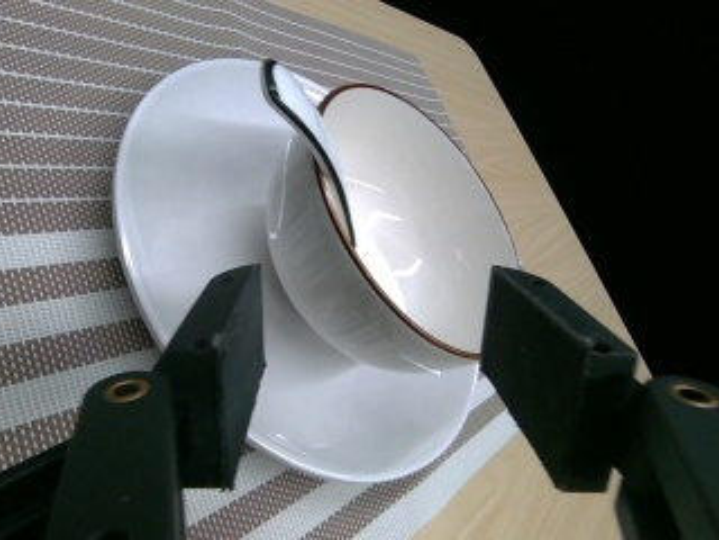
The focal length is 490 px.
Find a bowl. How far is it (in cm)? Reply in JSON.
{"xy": [389, 237], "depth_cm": 22.5}
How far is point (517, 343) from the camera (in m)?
0.09
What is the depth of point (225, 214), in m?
0.20
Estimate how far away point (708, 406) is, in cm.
6.4
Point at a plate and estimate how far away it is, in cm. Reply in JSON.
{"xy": [358, 421], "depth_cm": 19.8}
